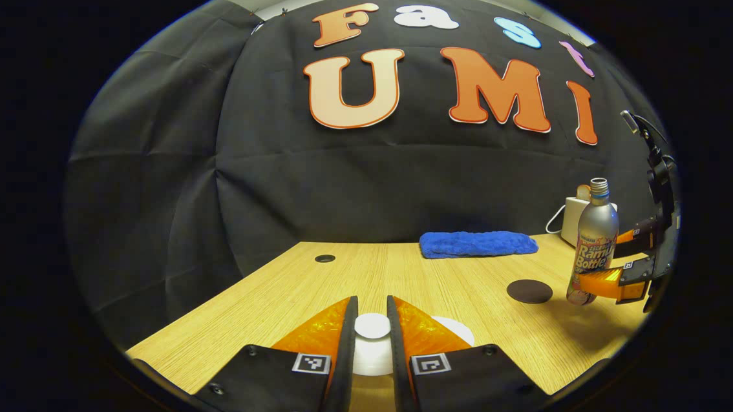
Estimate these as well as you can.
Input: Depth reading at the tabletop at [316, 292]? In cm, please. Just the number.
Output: 36.4
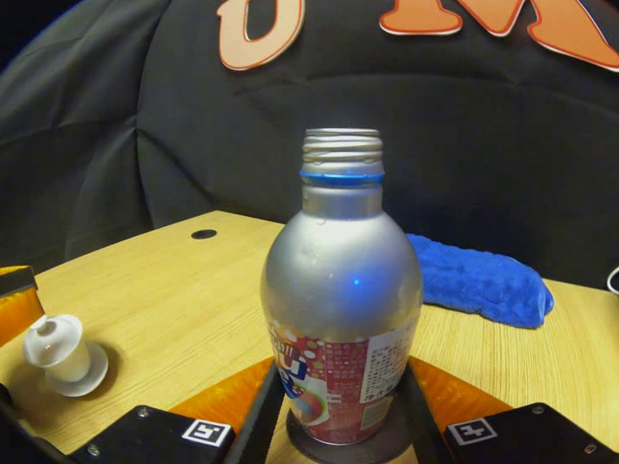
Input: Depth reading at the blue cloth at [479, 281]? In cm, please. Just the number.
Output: 27.3
